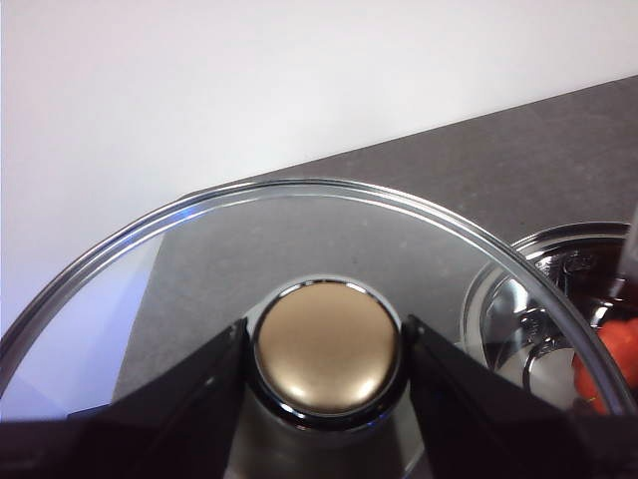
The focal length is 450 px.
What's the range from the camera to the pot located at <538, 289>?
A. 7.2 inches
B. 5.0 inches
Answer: A
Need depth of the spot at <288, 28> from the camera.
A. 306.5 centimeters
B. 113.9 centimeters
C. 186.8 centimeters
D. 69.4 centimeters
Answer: D
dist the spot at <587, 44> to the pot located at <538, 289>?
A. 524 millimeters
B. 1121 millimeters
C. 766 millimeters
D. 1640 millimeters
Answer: C
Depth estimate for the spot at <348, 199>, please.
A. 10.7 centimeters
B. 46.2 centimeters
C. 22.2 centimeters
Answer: C
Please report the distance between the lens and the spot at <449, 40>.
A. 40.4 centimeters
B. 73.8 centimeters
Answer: B
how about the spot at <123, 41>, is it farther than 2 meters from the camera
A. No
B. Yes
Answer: A
